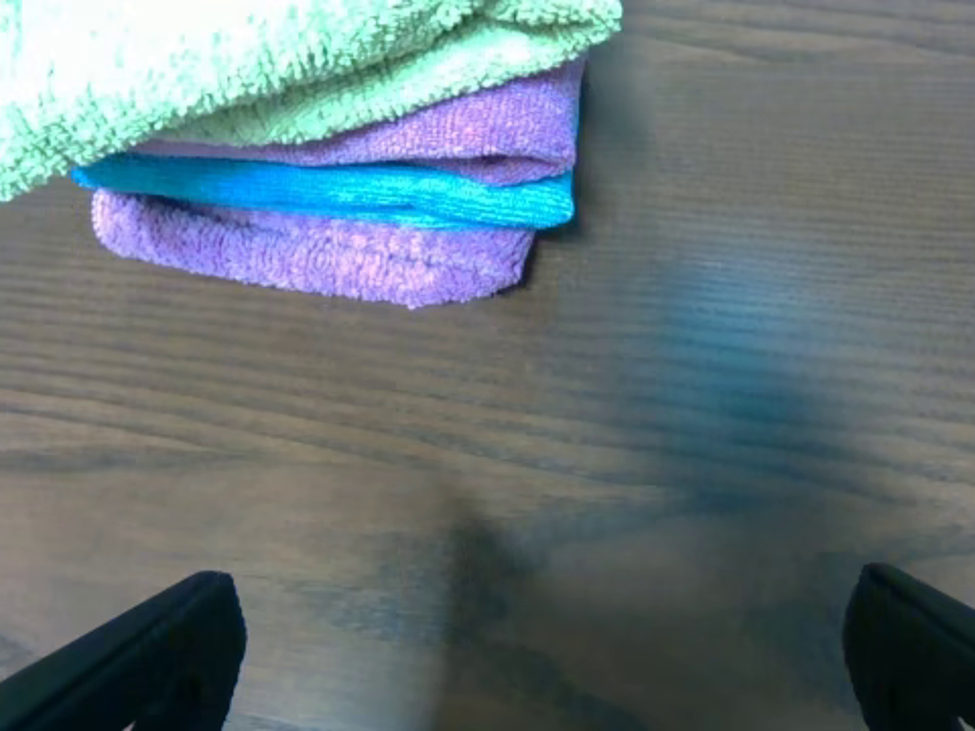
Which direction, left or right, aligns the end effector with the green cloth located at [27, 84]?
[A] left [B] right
A
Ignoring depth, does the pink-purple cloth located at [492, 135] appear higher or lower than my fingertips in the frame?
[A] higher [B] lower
A
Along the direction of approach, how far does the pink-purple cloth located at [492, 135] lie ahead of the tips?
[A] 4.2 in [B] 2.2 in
A
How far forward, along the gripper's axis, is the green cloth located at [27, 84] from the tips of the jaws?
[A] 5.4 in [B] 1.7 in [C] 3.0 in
C
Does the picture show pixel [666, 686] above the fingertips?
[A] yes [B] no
B
